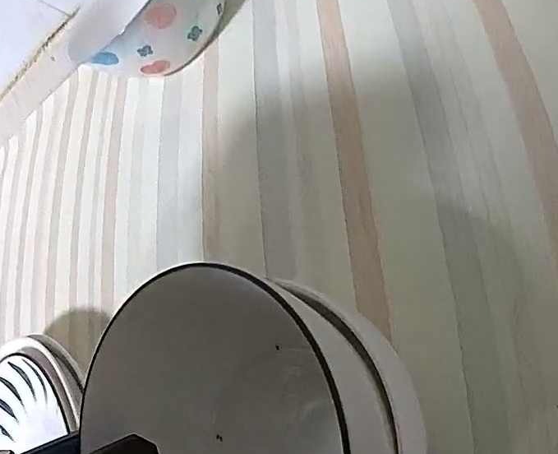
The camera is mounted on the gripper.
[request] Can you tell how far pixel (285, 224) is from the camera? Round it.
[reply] 24 centimetres
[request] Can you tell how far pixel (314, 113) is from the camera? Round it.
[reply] 25 centimetres
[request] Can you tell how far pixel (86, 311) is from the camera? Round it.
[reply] 32 centimetres
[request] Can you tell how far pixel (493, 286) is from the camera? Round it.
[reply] 17 centimetres
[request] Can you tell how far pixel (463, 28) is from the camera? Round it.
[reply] 21 centimetres
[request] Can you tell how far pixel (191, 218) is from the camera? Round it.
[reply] 28 centimetres
